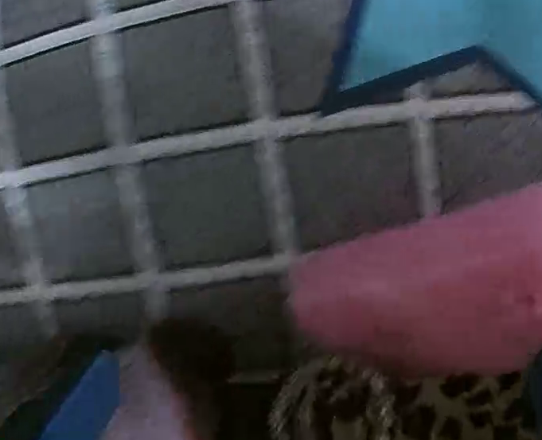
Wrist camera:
**Question:** In this picture, how far from the camera is the surface at column 92, row 192?
**Answer:** 144 mm.

**Question:** In this picture, how far from the camera is the surface at column 377, row 95?
**Answer:** 129 mm.

**Question:** What is the true 3D distance from the surface at column 154, row 309 to the surface at column 18, row 318?
**Answer:** 55 mm.

**Question:** Of the two, the surface at column 71, row 16 and the surface at column 154, row 309, which one is farther back?
**Answer:** The surface at column 154, row 309.

**Question:** Could you estimate how far the surface at column 18, row 318 is from the camera?
**Answer:** 159 mm.

**Question:** Tell me how far it is between the surface at column 377, row 95 and the surface at column 24, row 79.
**Answer:** 109 mm.

**Question:** Compute the depth of the surface at column 429, row 52 in camera coordinates.
**Answer:** 124 mm.

**Question:** Is distance camera to the surface at column 24, row 79 smaller than 200 mm?
**Answer:** Yes.

